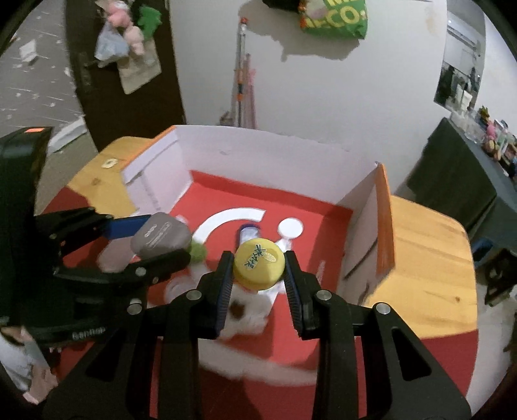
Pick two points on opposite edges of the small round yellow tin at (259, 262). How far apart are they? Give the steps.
True size ≈ 3.3 cm
Endpoints: (259, 237), (259, 290)
Size in pixels = 290 - 237 = 53 px
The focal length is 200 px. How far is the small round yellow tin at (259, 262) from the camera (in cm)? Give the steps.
Distance = focal length · true size / size in pixels = 200 · 3.3 / 53 = 12.5 cm
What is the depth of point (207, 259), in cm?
23.3
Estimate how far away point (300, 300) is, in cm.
7.5
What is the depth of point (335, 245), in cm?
23.7
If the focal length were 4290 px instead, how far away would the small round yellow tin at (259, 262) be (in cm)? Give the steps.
Distance = focal length · true size / size in pixels = 4290 · 3.3 / 53 = 267.1 cm
